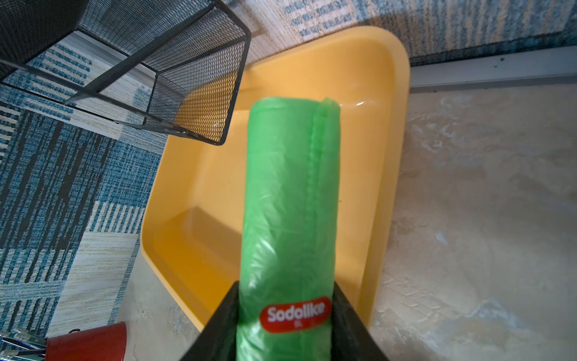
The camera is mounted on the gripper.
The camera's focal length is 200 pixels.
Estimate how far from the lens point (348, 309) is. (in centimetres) 7.5 centimetres
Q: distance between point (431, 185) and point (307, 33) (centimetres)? 19.0 centimetres
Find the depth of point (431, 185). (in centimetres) 15.8 centimetres
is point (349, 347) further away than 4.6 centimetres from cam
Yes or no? yes
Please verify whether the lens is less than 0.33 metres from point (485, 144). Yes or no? yes
